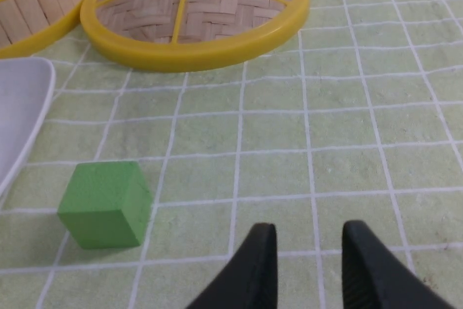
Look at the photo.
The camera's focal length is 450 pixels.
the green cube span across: 51 millimetres
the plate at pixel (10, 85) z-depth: 353 millimetres
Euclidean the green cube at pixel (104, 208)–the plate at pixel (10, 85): 191 millimetres
